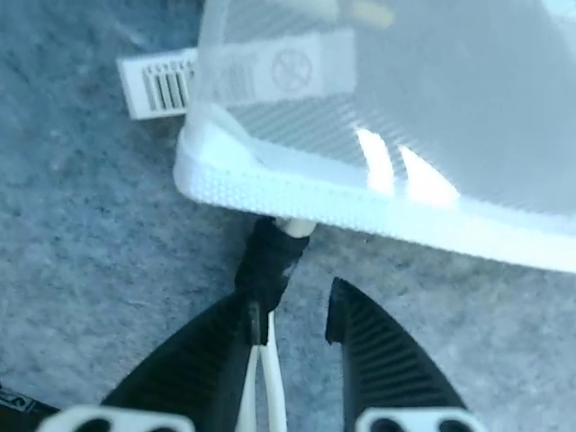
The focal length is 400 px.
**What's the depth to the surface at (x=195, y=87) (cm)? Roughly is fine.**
12

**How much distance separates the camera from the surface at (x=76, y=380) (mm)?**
165

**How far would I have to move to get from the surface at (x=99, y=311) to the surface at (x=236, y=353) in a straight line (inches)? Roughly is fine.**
3

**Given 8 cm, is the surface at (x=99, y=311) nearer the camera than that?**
no

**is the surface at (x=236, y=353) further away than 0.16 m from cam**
no

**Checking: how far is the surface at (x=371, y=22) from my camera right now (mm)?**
111

